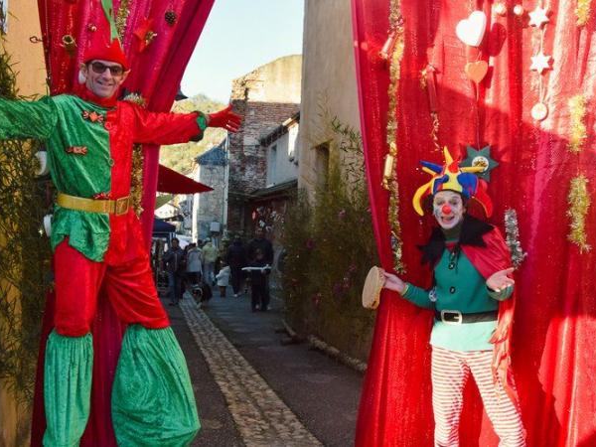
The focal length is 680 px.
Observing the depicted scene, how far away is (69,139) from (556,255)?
2394 millimetres

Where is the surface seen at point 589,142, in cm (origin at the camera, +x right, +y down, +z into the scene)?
(144, -40, 336)

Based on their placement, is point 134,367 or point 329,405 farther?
point 329,405

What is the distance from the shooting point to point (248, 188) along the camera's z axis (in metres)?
25.0

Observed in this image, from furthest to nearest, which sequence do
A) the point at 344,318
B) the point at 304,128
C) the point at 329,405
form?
1. the point at 304,128
2. the point at 344,318
3. the point at 329,405

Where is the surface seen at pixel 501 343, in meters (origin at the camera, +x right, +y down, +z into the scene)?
(0.91, 0.53, 3.03)

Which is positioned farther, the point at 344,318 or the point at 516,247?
the point at 344,318

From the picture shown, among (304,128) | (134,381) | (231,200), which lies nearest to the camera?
(134,381)

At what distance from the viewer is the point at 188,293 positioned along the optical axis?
60.5ft

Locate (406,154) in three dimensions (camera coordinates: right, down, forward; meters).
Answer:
(0.56, -0.35, 3.46)

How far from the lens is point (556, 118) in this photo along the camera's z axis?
3.40 m

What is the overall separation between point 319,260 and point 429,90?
4426 millimetres

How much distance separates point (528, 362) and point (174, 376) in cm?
177

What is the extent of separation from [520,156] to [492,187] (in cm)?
22

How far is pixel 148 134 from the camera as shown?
11.0ft

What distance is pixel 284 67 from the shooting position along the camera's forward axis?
2578 cm

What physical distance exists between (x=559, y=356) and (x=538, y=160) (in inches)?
38.5

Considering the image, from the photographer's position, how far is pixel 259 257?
13273 mm

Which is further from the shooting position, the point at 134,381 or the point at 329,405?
the point at 329,405

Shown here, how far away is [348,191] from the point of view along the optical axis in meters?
7.29

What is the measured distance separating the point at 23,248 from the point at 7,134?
2.61 feet

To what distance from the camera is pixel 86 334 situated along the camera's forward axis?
3096 millimetres

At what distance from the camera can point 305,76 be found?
36.3 ft
